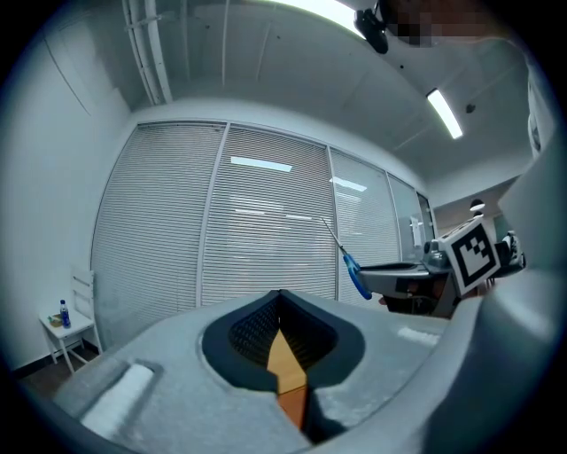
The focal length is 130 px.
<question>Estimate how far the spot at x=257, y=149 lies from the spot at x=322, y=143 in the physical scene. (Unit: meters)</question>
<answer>0.76</answer>
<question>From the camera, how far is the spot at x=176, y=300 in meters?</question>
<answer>0.72</answer>
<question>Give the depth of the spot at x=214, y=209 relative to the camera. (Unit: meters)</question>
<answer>0.93</answer>
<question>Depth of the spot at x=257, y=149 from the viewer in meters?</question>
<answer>1.14</answer>
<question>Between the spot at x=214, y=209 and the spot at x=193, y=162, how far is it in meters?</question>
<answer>0.49</answer>
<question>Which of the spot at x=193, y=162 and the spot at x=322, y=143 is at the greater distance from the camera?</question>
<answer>spot at x=322, y=143</answer>
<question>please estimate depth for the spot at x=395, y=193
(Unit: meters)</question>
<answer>1.69</answer>
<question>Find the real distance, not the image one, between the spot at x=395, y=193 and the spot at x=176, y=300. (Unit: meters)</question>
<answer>2.87</answer>
